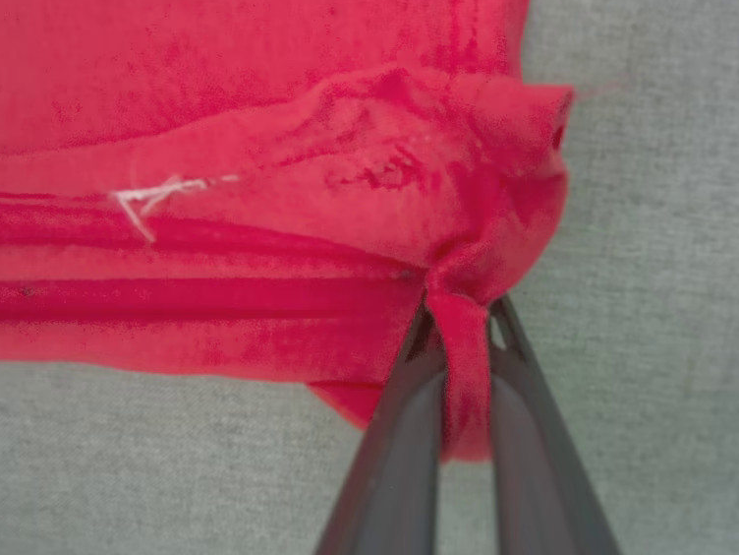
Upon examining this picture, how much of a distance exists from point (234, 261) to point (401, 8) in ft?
0.217

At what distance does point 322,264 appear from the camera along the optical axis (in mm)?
111

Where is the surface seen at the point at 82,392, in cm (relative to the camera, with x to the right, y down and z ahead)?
(-7.2, 2.9, 13.5)

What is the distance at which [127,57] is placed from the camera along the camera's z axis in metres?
0.113

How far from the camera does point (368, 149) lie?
10.5 cm

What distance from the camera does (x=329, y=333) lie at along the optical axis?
115mm

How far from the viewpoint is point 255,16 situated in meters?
0.106

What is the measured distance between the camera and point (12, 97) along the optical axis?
12.0 cm

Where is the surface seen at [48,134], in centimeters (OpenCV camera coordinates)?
(-7.2, -3.3, 12.0)

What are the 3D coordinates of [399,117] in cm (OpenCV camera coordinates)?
(0.6, -3.4, 10.2)

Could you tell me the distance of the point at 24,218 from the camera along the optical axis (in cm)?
12.3

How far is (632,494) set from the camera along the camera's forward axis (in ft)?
0.382

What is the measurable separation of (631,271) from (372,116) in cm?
6.8

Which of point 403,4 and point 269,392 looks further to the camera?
point 269,392

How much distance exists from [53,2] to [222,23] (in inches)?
1.50

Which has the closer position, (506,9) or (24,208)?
(506,9)

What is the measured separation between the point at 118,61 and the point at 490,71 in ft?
0.268

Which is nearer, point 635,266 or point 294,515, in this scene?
point 635,266

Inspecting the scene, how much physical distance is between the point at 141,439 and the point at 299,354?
52mm

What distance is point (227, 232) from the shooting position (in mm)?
114
